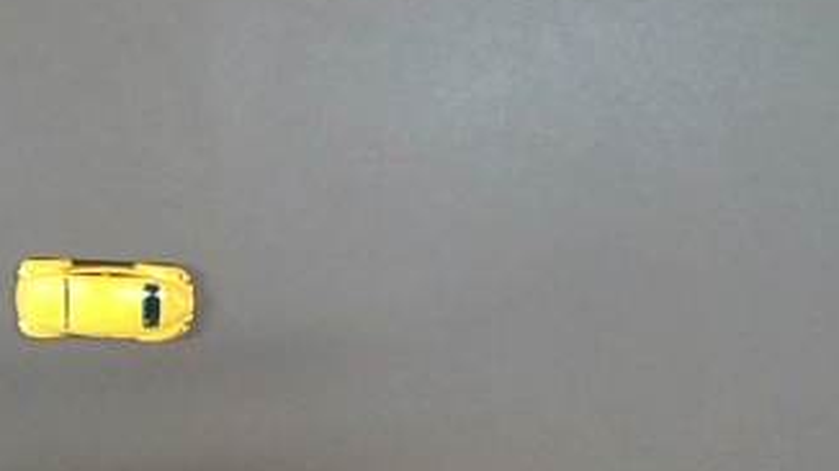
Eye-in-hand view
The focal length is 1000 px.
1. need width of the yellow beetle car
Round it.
approx. 5 cm
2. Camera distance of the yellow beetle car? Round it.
approx. 57 cm
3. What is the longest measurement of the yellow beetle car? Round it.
approx. 10 cm
